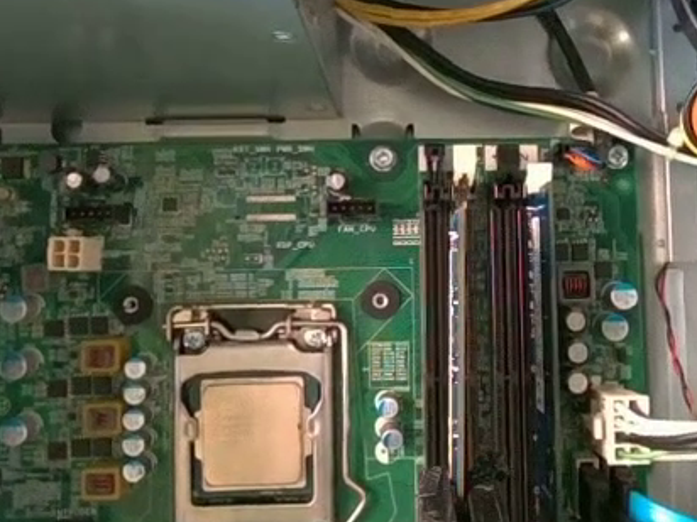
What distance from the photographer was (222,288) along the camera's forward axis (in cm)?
20.8

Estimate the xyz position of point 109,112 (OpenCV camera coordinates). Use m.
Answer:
(-0.072, -0.045, 0.208)

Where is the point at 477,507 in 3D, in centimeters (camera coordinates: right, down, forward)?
(2.4, 4.6, 12.6)

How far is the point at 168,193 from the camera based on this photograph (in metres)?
0.210

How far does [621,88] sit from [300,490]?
0.531ft

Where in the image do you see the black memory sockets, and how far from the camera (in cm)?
(503,313), 19.3 cm

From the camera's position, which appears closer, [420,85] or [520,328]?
[520,328]

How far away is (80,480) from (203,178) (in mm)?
97

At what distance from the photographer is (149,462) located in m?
0.205

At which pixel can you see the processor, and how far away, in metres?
[251, 429], 0.201 metres

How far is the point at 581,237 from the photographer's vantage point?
0.200 meters

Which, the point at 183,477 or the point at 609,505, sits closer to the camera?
the point at 609,505

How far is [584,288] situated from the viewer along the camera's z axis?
19.4 centimetres

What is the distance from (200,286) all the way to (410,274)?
0.063 meters

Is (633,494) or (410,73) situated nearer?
(633,494)

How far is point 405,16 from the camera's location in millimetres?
183

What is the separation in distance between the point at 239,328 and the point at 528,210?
9.2 cm

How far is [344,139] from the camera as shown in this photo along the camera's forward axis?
8.47 inches

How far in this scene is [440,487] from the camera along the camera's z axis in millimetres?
137
